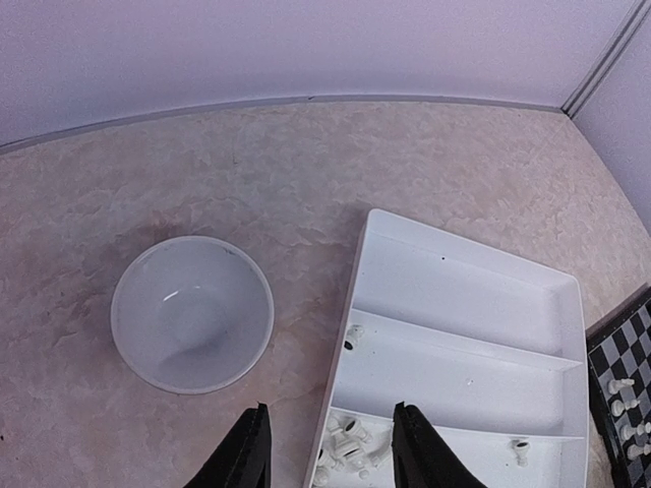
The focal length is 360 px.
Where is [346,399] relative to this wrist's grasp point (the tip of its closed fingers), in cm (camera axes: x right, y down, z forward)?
(1.5, 7.5, 17.9)

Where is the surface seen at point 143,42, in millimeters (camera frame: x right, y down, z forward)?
(-208, -231, 328)

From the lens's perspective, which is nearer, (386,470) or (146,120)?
(386,470)

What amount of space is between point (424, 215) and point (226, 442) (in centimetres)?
35.6

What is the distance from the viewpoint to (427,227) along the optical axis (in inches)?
13.34

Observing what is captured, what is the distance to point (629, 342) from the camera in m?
0.344

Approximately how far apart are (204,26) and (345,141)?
220 millimetres

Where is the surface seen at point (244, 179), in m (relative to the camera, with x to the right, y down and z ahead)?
(-0.086, -0.068, 0.367)

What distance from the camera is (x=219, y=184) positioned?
357 millimetres

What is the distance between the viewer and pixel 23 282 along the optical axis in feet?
0.844

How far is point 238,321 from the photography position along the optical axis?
26.4cm

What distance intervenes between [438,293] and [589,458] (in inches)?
10.65

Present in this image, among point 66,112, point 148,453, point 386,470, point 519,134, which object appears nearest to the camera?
point 148,453

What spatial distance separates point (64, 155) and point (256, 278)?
0.983ft

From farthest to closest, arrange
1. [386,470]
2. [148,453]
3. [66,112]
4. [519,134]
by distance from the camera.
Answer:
[519,134], [66,112], [386,470], [148,453]

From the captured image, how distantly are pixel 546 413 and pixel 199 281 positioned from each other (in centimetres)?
35.8

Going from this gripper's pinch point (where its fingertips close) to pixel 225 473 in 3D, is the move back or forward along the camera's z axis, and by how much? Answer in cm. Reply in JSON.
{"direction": "back", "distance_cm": 3.2}

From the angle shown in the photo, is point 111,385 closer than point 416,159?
Yes

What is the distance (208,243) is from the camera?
261mm

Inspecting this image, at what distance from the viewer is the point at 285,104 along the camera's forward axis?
1.450 feet

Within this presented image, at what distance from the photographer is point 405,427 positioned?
8.1 centimetres

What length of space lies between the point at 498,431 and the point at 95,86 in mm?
581

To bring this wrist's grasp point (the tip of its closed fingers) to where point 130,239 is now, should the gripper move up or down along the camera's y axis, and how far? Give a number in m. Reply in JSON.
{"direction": "up", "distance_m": 0.056}

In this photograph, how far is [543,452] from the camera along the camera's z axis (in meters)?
0.267

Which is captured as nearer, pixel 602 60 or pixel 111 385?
pixel 111 385

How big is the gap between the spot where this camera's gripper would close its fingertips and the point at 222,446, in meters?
0.034

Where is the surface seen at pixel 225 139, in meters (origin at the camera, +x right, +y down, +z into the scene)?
(-0.117, -0.120, 0.391)
